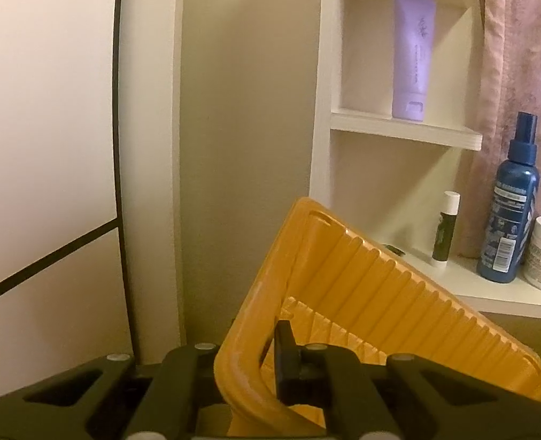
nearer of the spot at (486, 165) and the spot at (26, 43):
The spot at (26, 43)
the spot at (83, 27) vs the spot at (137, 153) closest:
The spot at (83, 27)
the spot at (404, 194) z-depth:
383 mm
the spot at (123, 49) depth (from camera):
359 mm
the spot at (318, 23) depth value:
355 mm
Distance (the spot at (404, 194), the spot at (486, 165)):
88 mm
